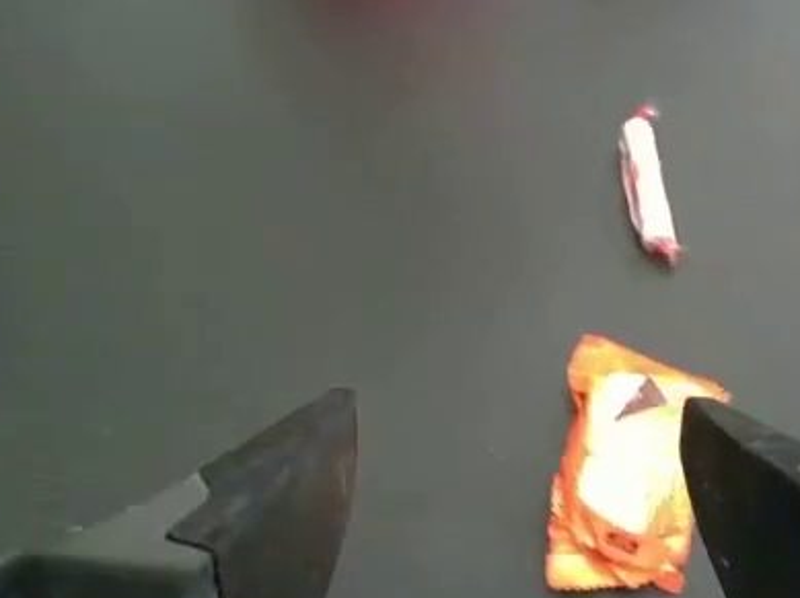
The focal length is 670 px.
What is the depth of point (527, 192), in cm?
29.2
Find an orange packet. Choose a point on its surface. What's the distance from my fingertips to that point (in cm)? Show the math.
Where the fingertips would meet: at (529, 418), depth ≈ 10.9 cm
Orange packet: at (622, 514), depth ≈ 19.5 cm
Ahead = object depth - fingertip depth = 19.5 - 10.9 = 8.6 cm
Right of the fingertips ≈ 3.6 cm
Down from the fingertips ≈ 4.3 cm
Total distance = √(ahead² + right² + down²) = √(8.6² + 3.6² + 4.3²) = 10.3 cm
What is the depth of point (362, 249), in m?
0.284
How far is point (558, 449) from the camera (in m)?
0.231
